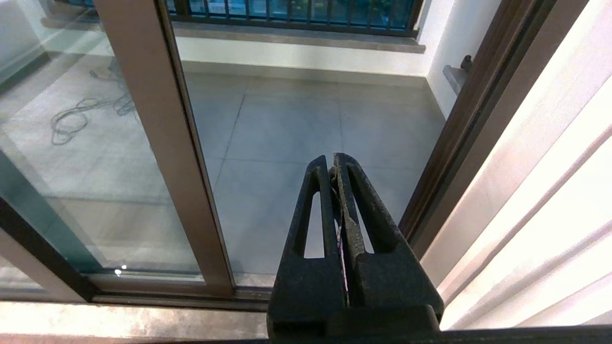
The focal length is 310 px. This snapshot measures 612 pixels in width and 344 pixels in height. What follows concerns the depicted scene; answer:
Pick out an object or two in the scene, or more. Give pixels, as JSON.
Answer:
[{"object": "cream wall", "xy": [549, 190]}, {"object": "door stile", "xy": [162, 143]}]

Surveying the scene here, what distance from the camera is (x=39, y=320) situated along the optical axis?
1052mm

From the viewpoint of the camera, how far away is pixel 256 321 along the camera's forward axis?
1.058m

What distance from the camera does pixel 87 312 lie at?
1.074m

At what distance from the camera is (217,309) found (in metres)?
1.096

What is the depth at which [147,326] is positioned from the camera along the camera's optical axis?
1.046 metres

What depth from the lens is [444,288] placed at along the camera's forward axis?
0.643 meters

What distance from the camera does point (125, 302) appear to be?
3.582 ft

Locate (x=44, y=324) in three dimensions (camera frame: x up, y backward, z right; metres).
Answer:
(-0.518, -1.046, -0.905)

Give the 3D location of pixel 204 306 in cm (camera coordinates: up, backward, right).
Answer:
(-47.7, -109.1, -37.2)

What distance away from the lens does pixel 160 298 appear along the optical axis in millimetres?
1097
